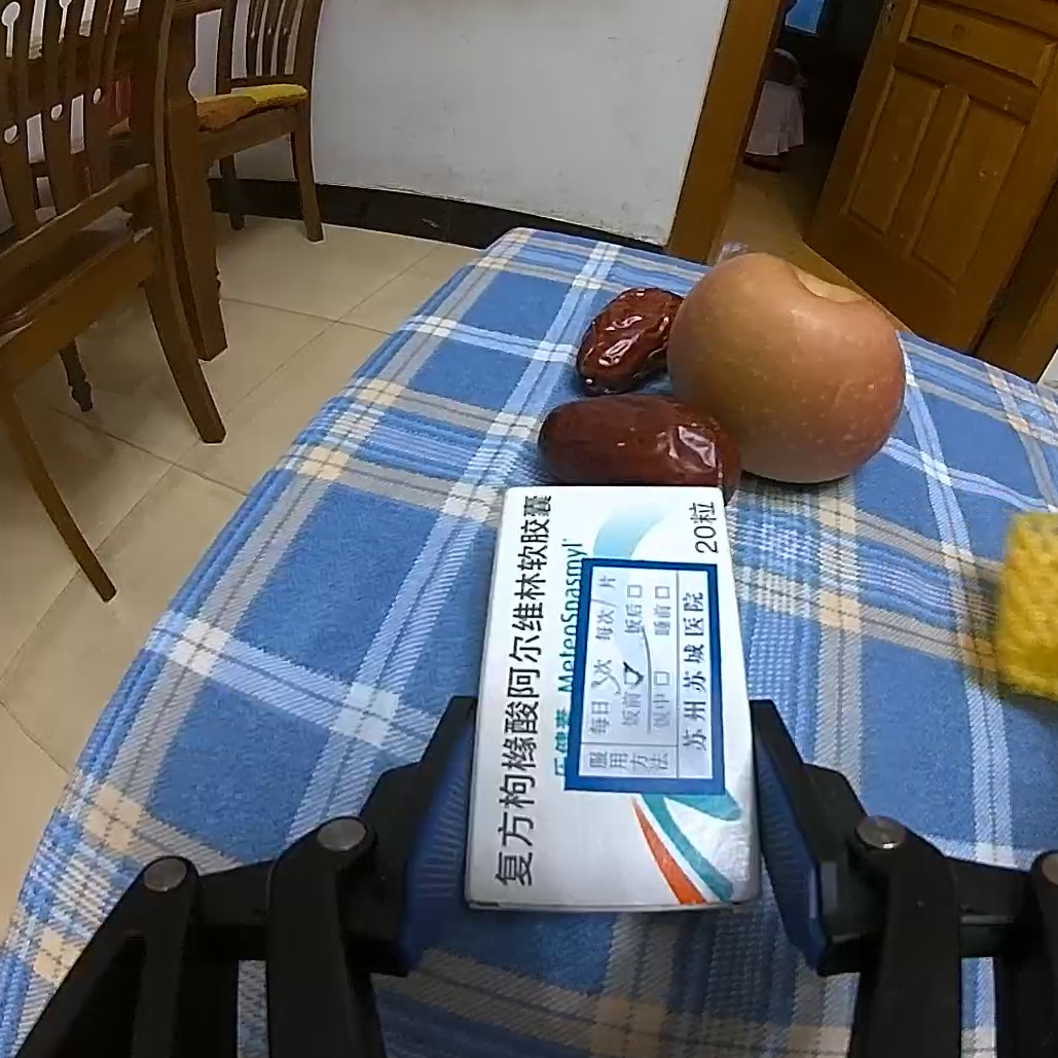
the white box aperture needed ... 0.048m
